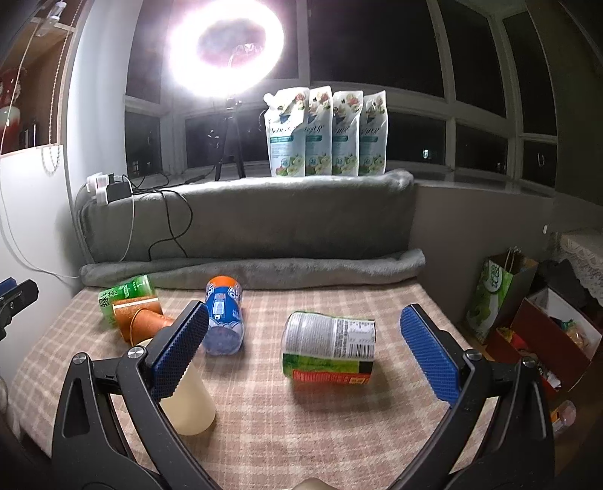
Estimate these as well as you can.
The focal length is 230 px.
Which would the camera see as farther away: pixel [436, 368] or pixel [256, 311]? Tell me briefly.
Pixel [256, 311] is farther.
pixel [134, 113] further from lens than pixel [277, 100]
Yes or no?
yes
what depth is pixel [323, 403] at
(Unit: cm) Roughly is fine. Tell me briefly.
About 21 centimeters from the camera.
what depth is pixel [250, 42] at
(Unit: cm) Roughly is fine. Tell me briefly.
Roughly 42 centimeters.
